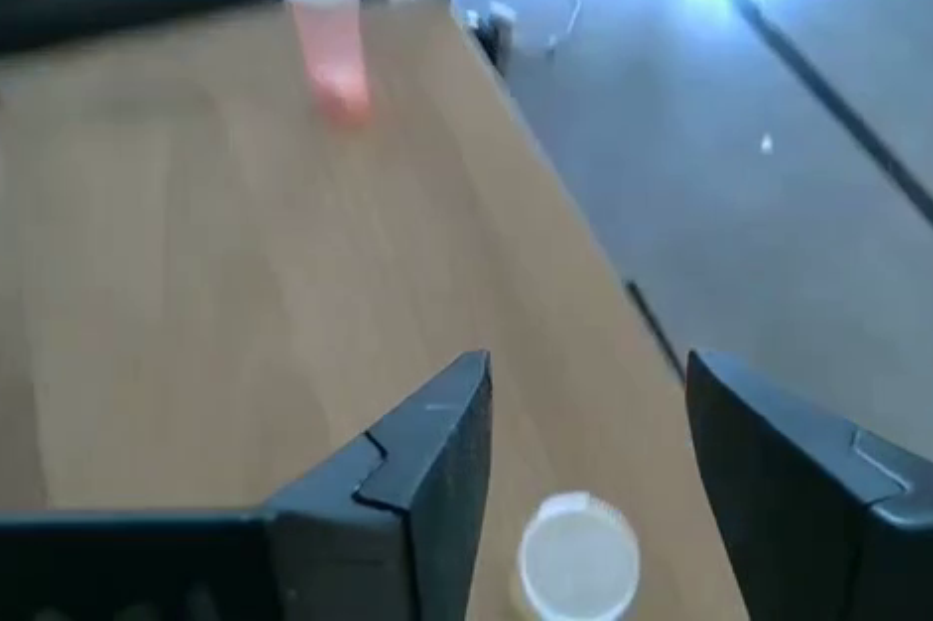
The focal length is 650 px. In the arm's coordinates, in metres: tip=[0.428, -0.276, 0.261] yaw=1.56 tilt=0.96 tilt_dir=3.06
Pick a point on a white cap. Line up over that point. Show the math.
White cap: pixel (576, 552)
Going straight down, the gripper lands at: (532, 524)
Offset right in the picture ≈ 0.003 m
Offset up in the picture ≈ -0.020 m
Picture right, in the arm's axes = (cos(yaw), sin(yaw)) = (cos(1.56), sin(1.56)) = (0.011, 1.000)
Picture up, in the arm's axes = (-sin(yaw), cos(yaw)) = (-1.000, 0.011)
Move = offset right · picture right + offset up · picture up = 0.003 · (0.011, 1.000) + (-0.020) · (-1.000, 0.011) = (0.020, 0.003) m
Goal = tip + move = (0.428, -0.276) + (0.020, 0.003) = (0.448, -0.273) m
Distance to move = √(0.020² + 0.003²) = 0.02022 m
Lined up to begin with (within 0.02 m)? 0.02022 ≥ 0.02, so no
